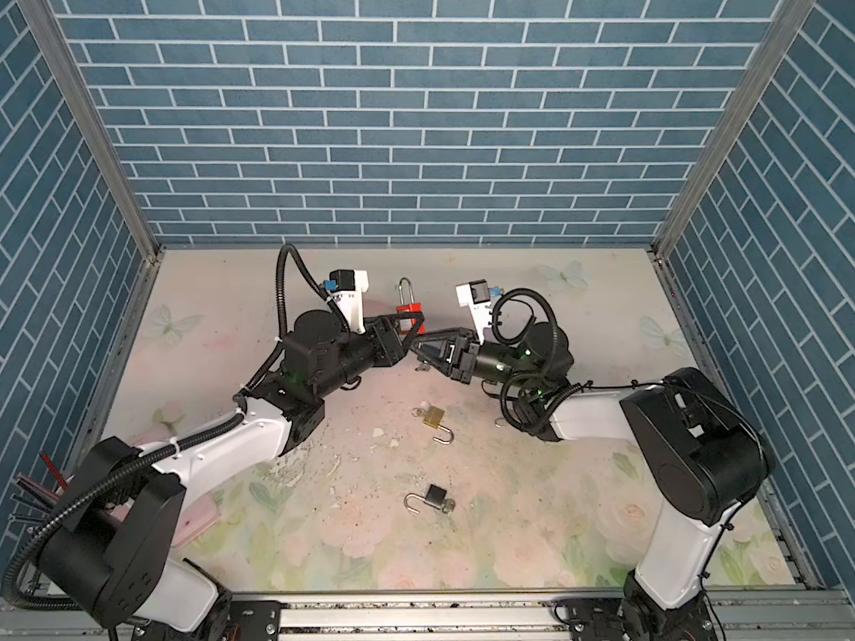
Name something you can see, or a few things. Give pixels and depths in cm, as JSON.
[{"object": "large brass padlock", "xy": [433, 414], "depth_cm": 96.1}, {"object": "red padlock", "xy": [412, 308], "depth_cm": 79.4}, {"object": "pink pencil case", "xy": [204, 511], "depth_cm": 82.9}, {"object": "black padlock", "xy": [438, 497], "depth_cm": 86.8}, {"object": "aluminium front rail", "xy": [826, 628], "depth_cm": 77.2}]
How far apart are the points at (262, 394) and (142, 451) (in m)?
0.18
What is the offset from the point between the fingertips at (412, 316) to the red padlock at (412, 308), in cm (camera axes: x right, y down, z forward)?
-0.1, -1.2, -2.2
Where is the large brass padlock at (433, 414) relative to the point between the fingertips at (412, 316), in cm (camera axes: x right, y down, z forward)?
4.5, 18.1, 14.5
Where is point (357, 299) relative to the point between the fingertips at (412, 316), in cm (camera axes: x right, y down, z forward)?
-7.9, -2.6, -7.0
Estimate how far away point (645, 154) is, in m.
1.09
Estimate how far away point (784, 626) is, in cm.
77.5
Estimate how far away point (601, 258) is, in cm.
124.3
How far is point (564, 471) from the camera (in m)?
0.90
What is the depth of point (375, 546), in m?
0.83
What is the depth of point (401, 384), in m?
1.01
